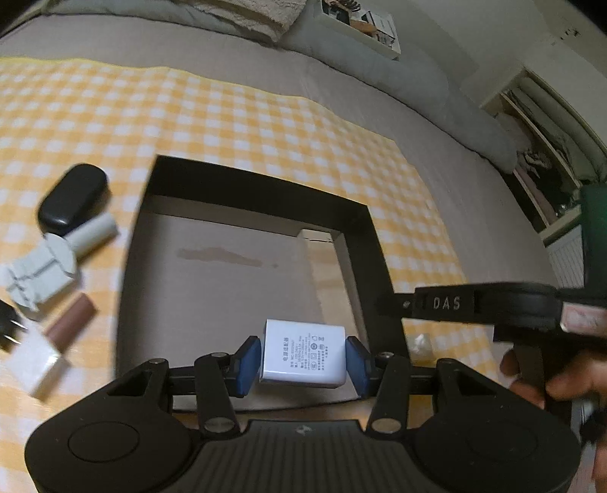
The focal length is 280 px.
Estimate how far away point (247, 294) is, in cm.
24.1
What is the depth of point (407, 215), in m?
0.453
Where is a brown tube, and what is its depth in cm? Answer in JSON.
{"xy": [70, 322], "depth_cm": 14.6}
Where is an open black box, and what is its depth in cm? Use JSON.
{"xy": [262, 189], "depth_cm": 23.1}
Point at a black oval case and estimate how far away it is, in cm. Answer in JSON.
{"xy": [72, 199], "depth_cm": 16.9}
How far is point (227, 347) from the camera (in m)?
0.210
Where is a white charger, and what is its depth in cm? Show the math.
Position in the image: (303, 357)
Opposite edges: (302, 385), (308, 322)
Span in the image = sqrt((308 - 302)^2 + (385 - 322)^2) = 63 px
Actual span ≈ 3.3 cm
Distance = focal length * actual span / span in the image = 280 * 3.3 / 63 = 14.7 cm
